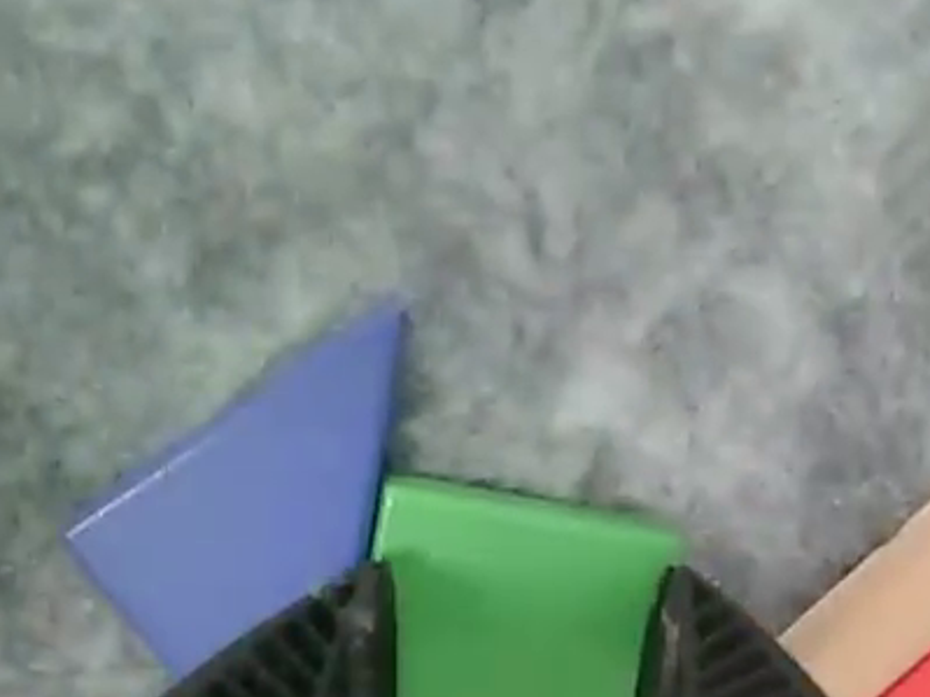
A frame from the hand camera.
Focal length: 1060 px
In reality, the violet-blue triangle located at (259, 504) is 0.9 in wide.
The longest measurement of the violet-blue triangle located at (259, 504) is around 1.6 in.
In the real scene, the green square located at (516, 667) and the violet-blue triangle located at (259, 504) are separated by 1.4 in, point to point.
The camera depth at the violet-blue triangle located at (259, 504) is 4.8 in.
